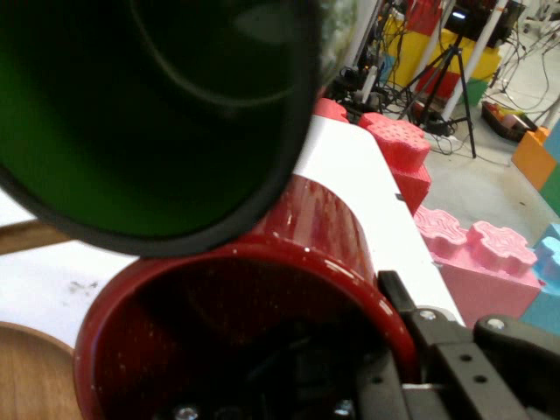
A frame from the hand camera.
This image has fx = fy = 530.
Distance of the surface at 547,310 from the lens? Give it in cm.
approx. 108.8 centimetres
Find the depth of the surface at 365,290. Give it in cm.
approx. 12.4 centimetres
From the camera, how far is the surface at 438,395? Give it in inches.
approx. 4.1 inches
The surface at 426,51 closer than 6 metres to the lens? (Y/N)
Y
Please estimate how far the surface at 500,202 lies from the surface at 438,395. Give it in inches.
approx. 89.1 inches
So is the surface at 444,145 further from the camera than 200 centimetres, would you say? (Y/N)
Y
